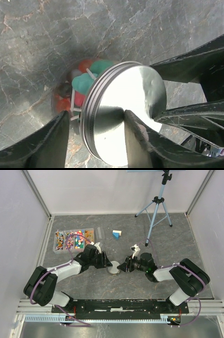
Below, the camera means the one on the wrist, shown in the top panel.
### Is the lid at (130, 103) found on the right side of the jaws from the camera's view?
yes

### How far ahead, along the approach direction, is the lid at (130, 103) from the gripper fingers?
Estimated 0.6 centimeters.

